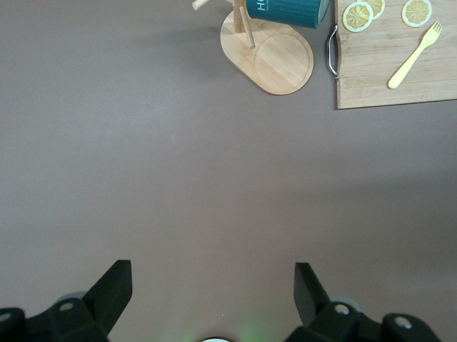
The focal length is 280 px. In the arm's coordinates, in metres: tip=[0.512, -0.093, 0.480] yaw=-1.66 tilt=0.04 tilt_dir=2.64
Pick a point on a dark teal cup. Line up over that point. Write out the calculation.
Dark teal cup: at (307, 13)
Where the gripper would land: (229, 175)
Offset right in the image ~ 0.113 m
Offset up in the image ~ 0.245 m
Image right, in the arm's axes = (cos(yaw), sin(yaw)) = (cos(-1.66), sin(-1.66)) = (-0.089, -0.996)
Image up, in the arm's axes = (-sin(yaw), cos(yaw)) = (0.996, -0.089)
Move = offset right * image right + offset up * image up = 0.113 * (-0.089, -0.996) + 0.245 * (0.996, -0.089) = (0.234, -0.134) m
Target = tip + move = (0.512, -0.093) + (0.234, -0.134) = (0.746, -0.227) m
Distance to move = sqrt(0.234**2 + (-0.134)**2) = 0.270 m
Lined up to begin with (within 0.02 m)? 0.270 >= 0.02, so no
